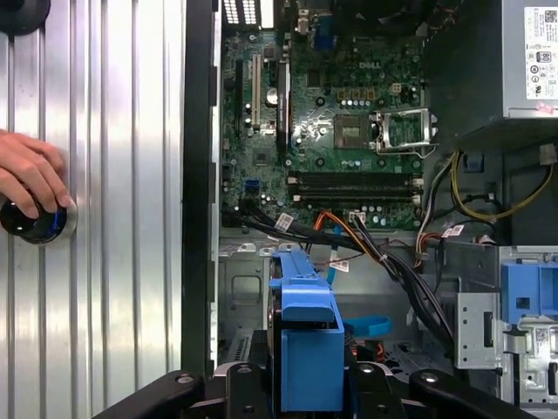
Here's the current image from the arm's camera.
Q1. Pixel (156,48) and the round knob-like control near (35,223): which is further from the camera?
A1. Pixel (156,48), I'd say.

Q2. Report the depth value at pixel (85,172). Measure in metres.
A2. It's 0.437 metres away.

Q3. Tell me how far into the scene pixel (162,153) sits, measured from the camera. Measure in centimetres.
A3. Roughly 43.9 centimetres from the viewpoint.

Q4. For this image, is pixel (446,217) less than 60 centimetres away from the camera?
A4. yes

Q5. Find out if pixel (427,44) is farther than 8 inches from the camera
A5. yes

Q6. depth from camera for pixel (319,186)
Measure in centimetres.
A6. 41.3 centimetres from the camera.

